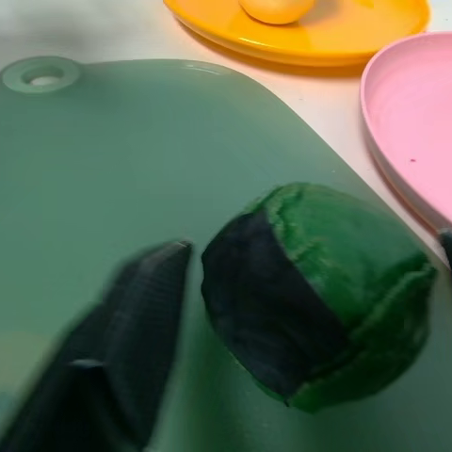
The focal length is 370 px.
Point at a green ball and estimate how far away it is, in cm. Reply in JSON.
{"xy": [317, 282], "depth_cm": 7.4}
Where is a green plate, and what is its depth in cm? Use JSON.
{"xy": [192, 126], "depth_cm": 18.5}
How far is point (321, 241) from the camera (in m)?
0.080
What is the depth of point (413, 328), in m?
0.079
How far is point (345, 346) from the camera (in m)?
0.072
